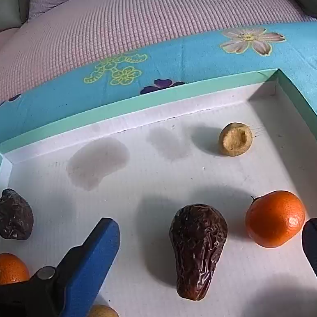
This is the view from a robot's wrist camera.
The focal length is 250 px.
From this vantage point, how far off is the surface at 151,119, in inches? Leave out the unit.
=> 8.8
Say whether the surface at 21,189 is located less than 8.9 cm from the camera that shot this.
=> No.
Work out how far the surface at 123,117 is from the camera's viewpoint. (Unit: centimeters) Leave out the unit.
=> 22.1
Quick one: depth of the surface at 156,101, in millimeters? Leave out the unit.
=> 212
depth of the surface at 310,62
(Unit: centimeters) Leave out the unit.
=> 23.1
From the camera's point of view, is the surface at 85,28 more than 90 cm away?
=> No.
